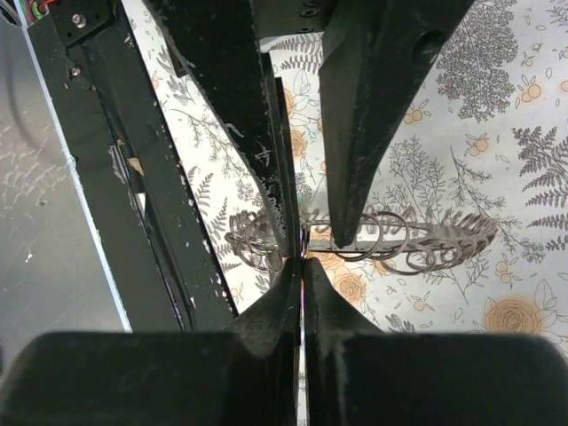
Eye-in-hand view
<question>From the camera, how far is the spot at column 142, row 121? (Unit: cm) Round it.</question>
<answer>The spot at column 142, row 121 sits about 42 cm away.</answer>
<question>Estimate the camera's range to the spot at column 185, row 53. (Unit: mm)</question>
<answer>About 78 mm from the camera.</answer>
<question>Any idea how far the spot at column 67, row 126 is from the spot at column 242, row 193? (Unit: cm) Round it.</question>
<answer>Around 23 cm, point to point.</answer>
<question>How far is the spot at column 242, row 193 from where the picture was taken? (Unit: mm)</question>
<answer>About 386 mm from the camera.</answer>
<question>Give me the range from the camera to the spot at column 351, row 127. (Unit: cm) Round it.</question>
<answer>About 10 cm from the camera.</answer>
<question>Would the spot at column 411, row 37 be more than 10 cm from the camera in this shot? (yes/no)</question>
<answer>no</answer>
